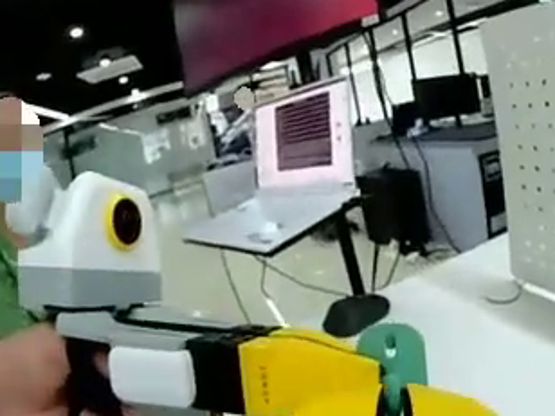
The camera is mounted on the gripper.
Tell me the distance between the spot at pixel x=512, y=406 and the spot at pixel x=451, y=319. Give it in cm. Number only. 17.6
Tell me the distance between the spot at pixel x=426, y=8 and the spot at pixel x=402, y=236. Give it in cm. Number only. 348.3
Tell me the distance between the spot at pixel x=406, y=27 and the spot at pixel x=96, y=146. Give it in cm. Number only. 482.8
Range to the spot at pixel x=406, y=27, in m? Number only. 4.751
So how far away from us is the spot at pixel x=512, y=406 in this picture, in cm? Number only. 26.7
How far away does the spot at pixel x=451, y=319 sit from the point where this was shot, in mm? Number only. 437
